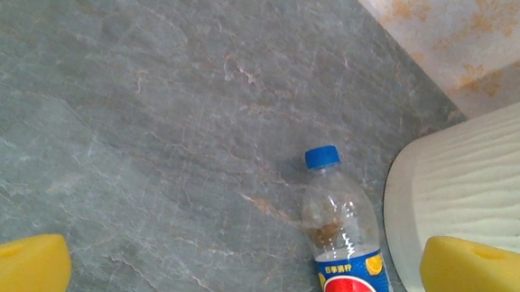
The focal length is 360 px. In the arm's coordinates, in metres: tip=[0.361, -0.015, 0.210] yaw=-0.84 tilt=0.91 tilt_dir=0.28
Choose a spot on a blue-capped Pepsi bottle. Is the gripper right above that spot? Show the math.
Blue-capped Pepsi bottle: pixel (346, 265)
Spot straight below the gripper: (116, 250)
Error right in the image ≈ 0.172 m
Error up in the image ≈ -0.013 m
Image right, in the arm's axes = (cos(yaw), sin(yaw)) = (cos(-0.84), sin(-0.84)) = (0.667, -0.745)
Image up, in the arm's axes = (-sin(yaw), cos(yaw)) = (0.745, 0.667)
Move = error right · image right + error up · image up = 0.172 · (0.667, -0.745) + (-0.013) · (0.745, 0.667) = (0.105, -0.137) m
Goal = tip + move = (0.361, -0.015) + (0.105, -0.137) = (0.466, -0.152) m
Length of the move = √(0.105² + (-0.137)²) = 0.173 m
Lined up (within 0.02 m)? 0.173 ≥ 0.02, so no
